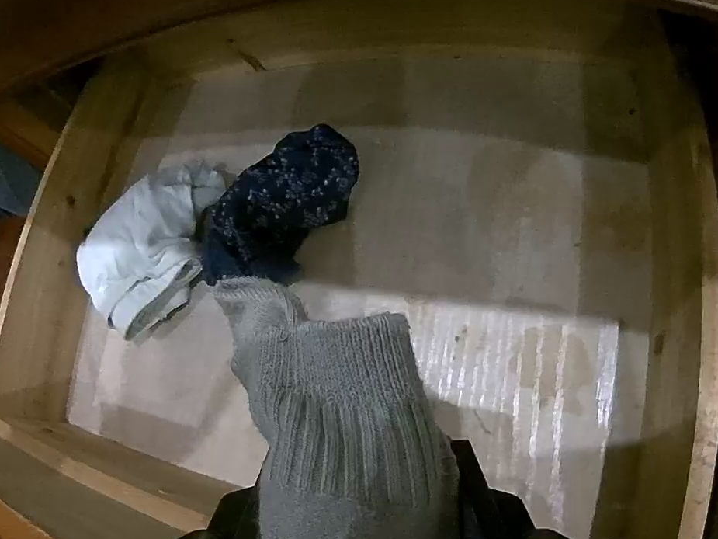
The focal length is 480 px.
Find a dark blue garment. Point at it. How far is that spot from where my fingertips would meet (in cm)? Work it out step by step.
Where the fingertips would meet: pixel (378, 462), depth ≈ 12.9 cm
Dark blue garment: pixel (296, 189), depth ≈ 23.4 cm
Ahead = object depth - fingertip depth = 23.4 - 12.9 = 10.5 cm
Right of the fingertips ≈ -4.1 cm
Down from the fingertips ≈ -10.7 cm
Distance = sqrt(ahead^2 + right^2 + down^2) = sqrt(10.5^2 + (-4.1)^2 + (-10.7)^2) = 15.5 cm
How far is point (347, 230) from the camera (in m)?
0.261
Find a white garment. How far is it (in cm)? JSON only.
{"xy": [140, 253], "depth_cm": 25.6}
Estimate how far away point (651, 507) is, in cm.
16.3
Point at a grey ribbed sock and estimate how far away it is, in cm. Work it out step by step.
Position in the image: (361, 474)
Edges: (260, 478), (447, 445)
Size in the image = sqrt((447 - 260)^2 + (478 - 445)^2) = 190 px
Physical size ≈ 4.0 cm
Distance = focal length * physical size / size in the image = 480 * 4.0 / 190 = 10.1 cm
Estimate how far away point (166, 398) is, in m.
0.268
